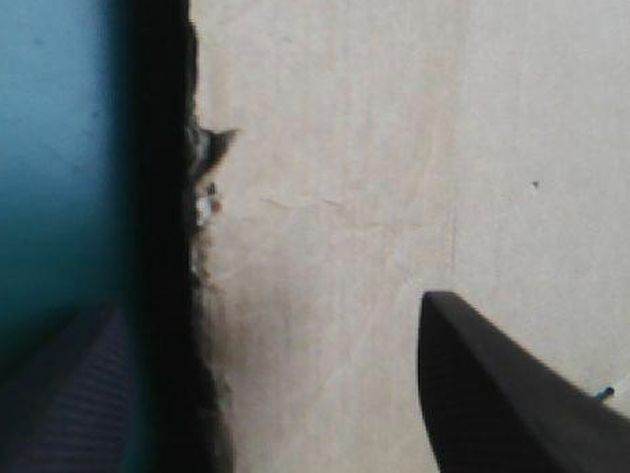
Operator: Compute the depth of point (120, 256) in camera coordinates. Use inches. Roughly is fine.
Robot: roughly 5 in
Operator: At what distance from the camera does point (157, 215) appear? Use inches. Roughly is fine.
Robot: roughly 5 in
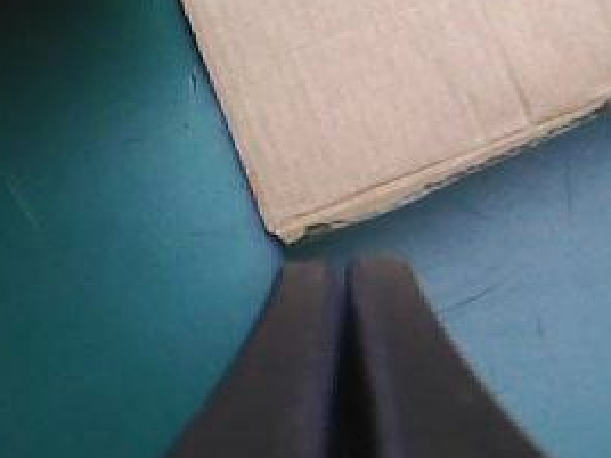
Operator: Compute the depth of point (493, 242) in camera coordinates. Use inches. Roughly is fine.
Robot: roughly 12 in
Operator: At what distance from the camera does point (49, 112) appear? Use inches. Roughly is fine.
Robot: roughly 12 in
